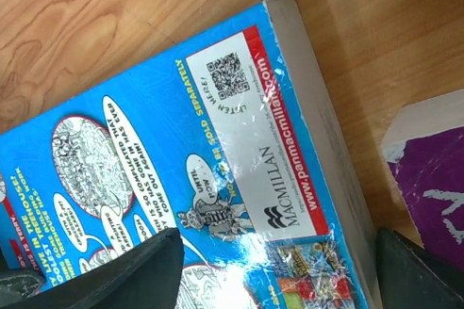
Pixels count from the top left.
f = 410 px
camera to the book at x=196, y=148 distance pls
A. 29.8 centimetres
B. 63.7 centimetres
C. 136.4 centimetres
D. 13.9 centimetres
D. 13.9 centimetres
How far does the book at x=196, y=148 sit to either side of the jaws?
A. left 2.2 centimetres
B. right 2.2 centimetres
A. left 2.2 centimetres
